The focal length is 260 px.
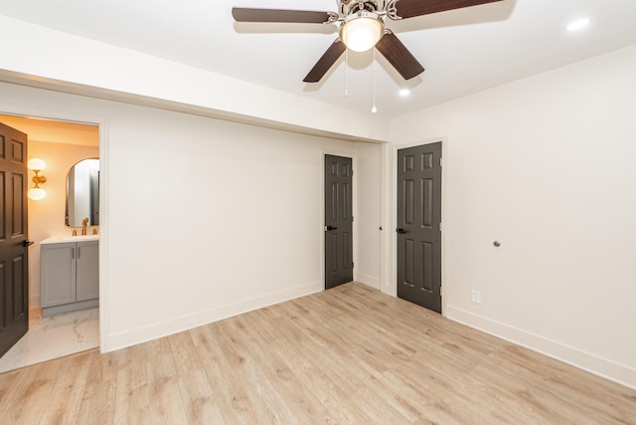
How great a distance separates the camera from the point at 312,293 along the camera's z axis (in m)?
3.97

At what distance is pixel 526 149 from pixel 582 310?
4.94 ft

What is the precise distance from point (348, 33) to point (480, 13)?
1057 mm

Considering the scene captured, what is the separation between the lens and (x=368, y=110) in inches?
138

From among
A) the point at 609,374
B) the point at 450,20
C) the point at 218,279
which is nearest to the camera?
the point at 450,20

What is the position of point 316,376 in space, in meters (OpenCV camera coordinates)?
(-0.01, 1.35, 2.18)

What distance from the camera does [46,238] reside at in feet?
11.8

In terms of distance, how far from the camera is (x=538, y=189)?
2.52 m

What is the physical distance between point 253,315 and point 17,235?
98.9 inches

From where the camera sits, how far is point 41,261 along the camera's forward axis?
129 inches

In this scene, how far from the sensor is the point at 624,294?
2.10 m

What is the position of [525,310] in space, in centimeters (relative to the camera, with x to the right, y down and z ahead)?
(205, 96, 262)

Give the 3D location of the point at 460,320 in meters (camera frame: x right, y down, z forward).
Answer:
(1.66, 1.26, 3.08)

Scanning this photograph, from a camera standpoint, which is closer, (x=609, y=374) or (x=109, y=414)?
(x=109, y=414)

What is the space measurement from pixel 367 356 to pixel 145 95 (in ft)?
9.72

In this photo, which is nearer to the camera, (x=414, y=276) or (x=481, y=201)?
(x=481, y=201)

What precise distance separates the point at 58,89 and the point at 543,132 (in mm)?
4281

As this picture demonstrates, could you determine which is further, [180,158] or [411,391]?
[180,158]

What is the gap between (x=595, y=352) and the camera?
2217 mm

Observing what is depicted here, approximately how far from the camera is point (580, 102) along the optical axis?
7.45 ft

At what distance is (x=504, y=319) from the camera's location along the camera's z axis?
2756 mm

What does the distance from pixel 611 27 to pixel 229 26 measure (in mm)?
2633

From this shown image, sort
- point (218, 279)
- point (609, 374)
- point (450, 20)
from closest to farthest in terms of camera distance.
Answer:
1. point (450, 20)
2. point (609, 374)
3. point (218, 279)
